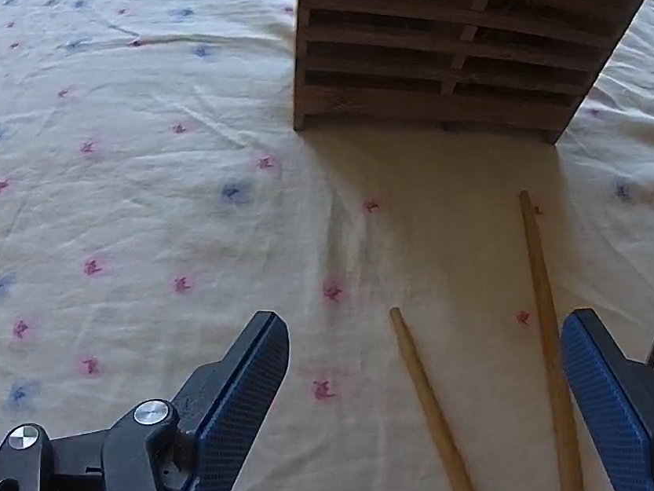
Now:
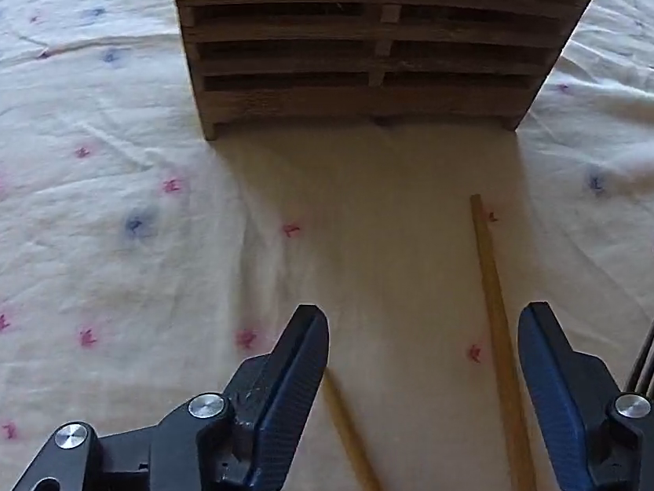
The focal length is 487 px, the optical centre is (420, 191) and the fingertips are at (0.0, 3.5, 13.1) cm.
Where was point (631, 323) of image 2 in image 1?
[651, 305]
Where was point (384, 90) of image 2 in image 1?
[452, 98]
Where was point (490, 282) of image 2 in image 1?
[536, 262]
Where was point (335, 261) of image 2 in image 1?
[408, 235]
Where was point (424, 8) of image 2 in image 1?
[494, 31]
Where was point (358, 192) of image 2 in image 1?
[427, 182]
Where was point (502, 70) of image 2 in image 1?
[549, 88]
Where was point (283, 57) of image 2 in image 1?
[376, 61]
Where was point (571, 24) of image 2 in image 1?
[607, 54]
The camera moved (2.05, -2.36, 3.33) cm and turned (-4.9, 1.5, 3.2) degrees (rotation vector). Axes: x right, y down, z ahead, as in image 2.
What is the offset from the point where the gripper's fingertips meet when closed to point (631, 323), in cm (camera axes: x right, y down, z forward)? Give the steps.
Same point in image 1: (651, 305)
Lens distortion: large, but it has little effect on this depth
Without the rotation = (651, 305) rotated by (4.9, -1.5, -3.2) degrees = (637, 248)
Shift in y = 248 − 323 = -75 px
Pixels from centre = 248 − 191 = 57 px
Depth = (focal length × move down − pixels from centre × move ahead) ÷ shift = (487 × (-2.36) − 57 × 3.33) ÷ (-75) = (-1149.32 − 189.81) ÷ (-75) = -1339.13 ÷ (-75) = 17.9 cm
Right of the camera ≈ 8.6 cm
Down from the camera ≈ 5.4 cm
From the fingertips = (right, down, depth) − fingertips = (8.6, 5.4, 17.9) − (0.0, 3.5, 13.1) = (8.6, 1.9, 4.8) cm
Would closing now pinch that exact spot? no
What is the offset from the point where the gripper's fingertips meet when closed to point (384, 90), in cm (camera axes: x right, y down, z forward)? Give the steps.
Same point in image 1: (452, 98)
Lens distortion: small
Without the rotation = (452, 98) rotated by (4.9, -1.5, -3.2) degrees = (433, 53)
Shift in x = 433 − 384 = 49 px
Pixels from centre = 433 − 420 = 13 px
Depth = (focal length × move right − pixels from centre × move ahead) ÷ shift = (487 × 2.05 − 13 × 3.33) ÷ 49 = (998.35 − 43.29) ÷ 49 = 955.06 ÷ 49 = 19.5 cm
Right of the camera = (x − centre x) × depth ÷ focal length = (384 − 420) × 19.5 ÷ 487 = -1.4 cm
Down from the camera = (y − centre y) × depth ÷ focal length = (90 − 191) × 19.5 ÷ 487 = -4.0 cm
From the fingertips = (right, down, depth) − fingertips = (-1.4, -4.0, 19.5) − (0.0, 3.5, 13.1) = (-1.4, -7.5, 6.4) cm
Would closing now pinch that exact spot? no
